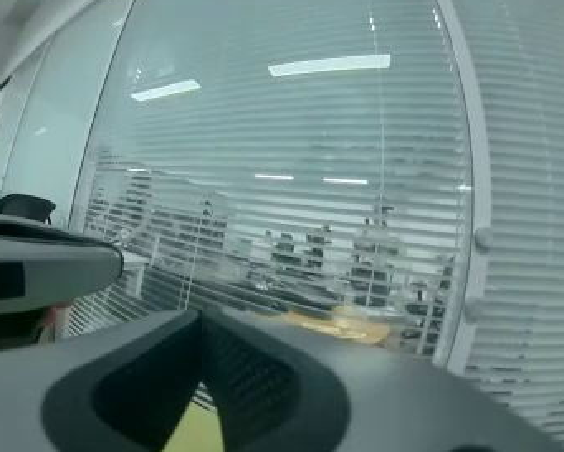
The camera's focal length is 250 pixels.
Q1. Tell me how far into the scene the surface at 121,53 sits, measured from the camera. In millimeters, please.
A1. 675mm.

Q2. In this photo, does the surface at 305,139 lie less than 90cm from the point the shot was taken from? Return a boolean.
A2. True

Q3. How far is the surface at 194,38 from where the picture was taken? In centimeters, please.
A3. 57.8cm.

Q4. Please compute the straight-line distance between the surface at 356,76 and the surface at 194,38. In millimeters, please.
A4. 489mm.

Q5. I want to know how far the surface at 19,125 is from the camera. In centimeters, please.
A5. 95.7cm.

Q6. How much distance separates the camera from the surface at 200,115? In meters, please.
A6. 0.558m.

